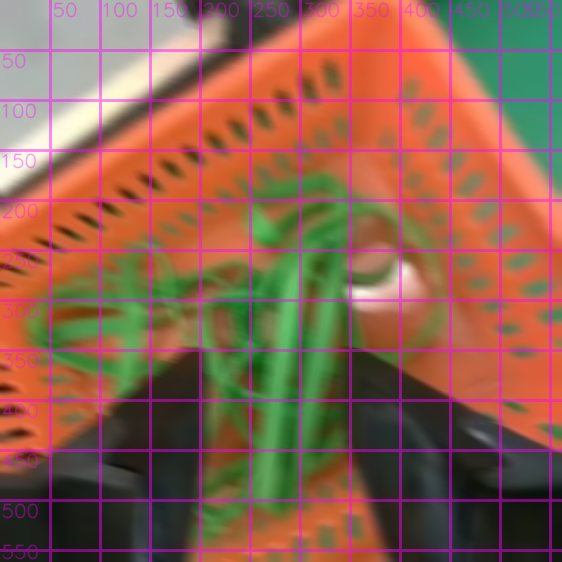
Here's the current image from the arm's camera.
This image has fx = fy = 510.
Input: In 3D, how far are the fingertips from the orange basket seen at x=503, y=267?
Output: 6.3 cm in a straight line.
